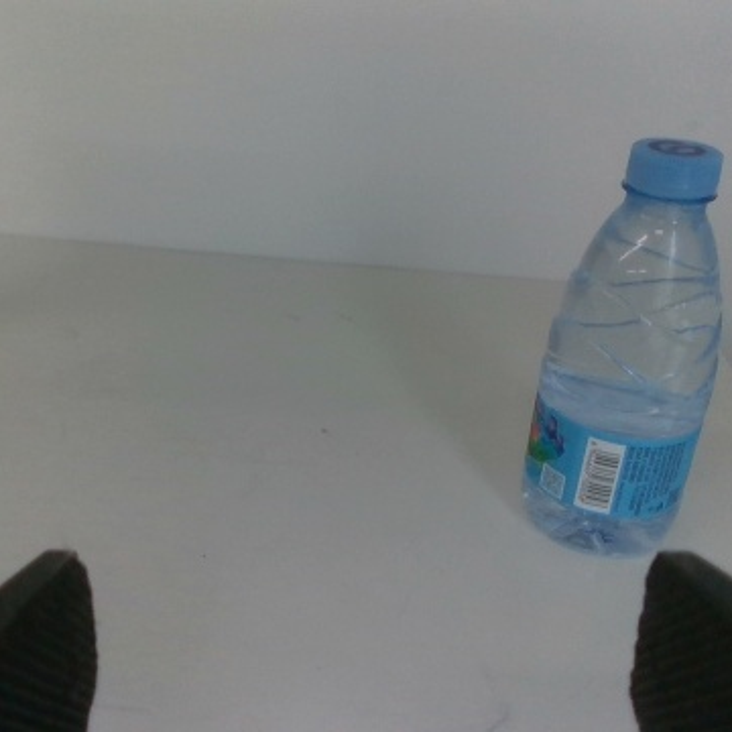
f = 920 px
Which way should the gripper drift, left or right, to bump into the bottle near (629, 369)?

right

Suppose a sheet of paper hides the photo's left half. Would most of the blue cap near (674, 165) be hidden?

no

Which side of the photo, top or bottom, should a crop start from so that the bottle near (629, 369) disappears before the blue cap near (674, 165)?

bottom

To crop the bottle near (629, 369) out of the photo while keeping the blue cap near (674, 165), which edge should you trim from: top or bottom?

bottom

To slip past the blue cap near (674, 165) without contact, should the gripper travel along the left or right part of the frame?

left

